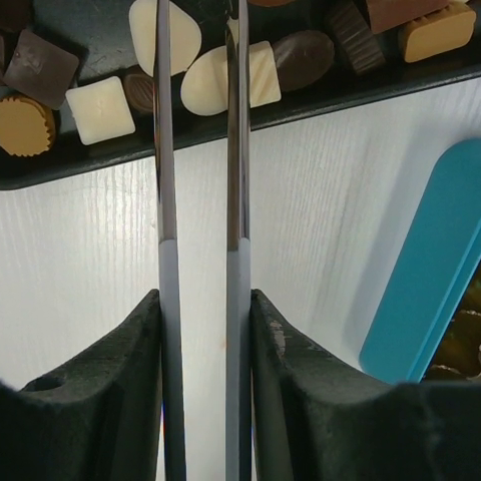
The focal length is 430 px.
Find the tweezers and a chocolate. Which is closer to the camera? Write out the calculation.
Tweezers: pixel (238, 430), depth ≈ 11.3 cm
Chocolate: pixel (304, 50), depth ≈ 19.9 cm
Compare the depths: 11.3 < 19.9
Closer: tweezers
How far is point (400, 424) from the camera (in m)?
0.033
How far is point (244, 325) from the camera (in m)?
0.121
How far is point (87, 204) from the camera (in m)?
0.248
